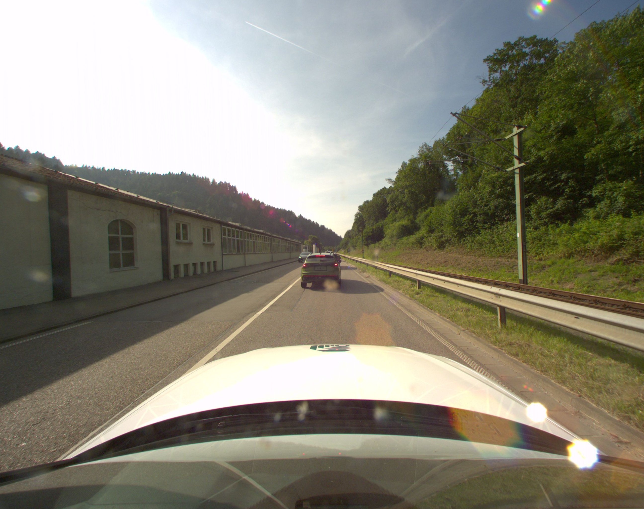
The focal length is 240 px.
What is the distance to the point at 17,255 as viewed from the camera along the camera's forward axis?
7.06 m

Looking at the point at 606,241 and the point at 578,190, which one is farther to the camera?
the point at 578,190

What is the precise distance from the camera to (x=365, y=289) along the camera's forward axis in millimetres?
9581

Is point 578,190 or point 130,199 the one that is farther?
point 578,190

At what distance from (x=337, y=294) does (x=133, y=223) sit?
1023 cm

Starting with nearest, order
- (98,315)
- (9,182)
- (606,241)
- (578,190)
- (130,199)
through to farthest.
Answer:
(98,315), (9,182), (130,199), (606,241), (578,190)

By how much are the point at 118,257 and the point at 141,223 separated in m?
2.05

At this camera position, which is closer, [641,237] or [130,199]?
[130,199]

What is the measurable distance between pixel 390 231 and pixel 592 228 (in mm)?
40681

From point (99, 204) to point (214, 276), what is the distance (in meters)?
6.27

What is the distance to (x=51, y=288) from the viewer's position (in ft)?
25.7

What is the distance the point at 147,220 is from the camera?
40.1ft

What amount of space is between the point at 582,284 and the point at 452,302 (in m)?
10.9

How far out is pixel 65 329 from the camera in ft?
16.1

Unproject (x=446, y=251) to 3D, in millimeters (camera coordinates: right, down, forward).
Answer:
(14891, -214, 30004)

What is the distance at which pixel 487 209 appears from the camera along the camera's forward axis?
78.5ft

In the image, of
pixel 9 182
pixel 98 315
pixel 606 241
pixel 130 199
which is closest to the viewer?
pixel 98 315

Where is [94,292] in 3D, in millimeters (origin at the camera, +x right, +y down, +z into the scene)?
(-8924, 1510, 9282)

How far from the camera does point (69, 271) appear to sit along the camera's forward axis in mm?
8289

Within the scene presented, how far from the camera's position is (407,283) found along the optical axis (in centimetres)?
922

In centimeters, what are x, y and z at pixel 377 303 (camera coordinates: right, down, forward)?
(149, 145, 704)

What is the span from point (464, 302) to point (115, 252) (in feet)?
44.5

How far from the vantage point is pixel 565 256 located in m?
15.3
